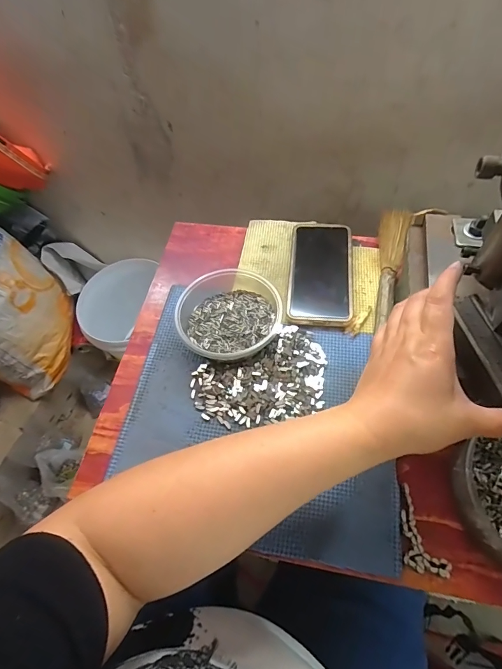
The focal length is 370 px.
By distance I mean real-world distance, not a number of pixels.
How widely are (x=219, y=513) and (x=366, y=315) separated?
278 mm

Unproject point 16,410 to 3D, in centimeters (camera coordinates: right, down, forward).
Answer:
(-62.5, 20.3, 98.8)

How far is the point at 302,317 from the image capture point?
433 millimetres

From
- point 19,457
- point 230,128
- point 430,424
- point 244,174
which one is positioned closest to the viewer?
point 430,424

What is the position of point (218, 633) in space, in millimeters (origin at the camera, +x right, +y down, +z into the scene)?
(-31, 288, 357)

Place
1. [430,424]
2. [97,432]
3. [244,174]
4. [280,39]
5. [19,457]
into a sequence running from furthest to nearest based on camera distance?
1. [19,457]
2. [244,174]
3. [280,39]
4. [97,432]
5. [430,424]

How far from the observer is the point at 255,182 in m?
0.702

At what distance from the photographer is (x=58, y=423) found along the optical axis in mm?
1075

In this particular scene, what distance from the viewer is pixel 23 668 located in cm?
16.4

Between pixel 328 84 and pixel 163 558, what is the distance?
585 millimetres

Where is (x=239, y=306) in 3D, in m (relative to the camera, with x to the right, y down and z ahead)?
(-0.014, -0.033, 0.429)

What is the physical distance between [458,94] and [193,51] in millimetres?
367

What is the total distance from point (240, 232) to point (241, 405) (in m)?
0.273

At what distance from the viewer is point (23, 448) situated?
97.5cm

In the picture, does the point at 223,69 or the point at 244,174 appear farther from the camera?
the point at 244,174

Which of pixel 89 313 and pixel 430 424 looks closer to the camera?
pixel 430 424

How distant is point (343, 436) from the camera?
25.7 centimetres

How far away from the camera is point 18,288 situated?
0.869 meters

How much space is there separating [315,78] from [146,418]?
50.2 cm

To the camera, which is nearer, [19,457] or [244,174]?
[244,174]

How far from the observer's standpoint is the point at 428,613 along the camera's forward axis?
2.847 ft

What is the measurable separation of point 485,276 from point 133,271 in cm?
95.6

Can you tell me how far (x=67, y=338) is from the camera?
3.240 feet
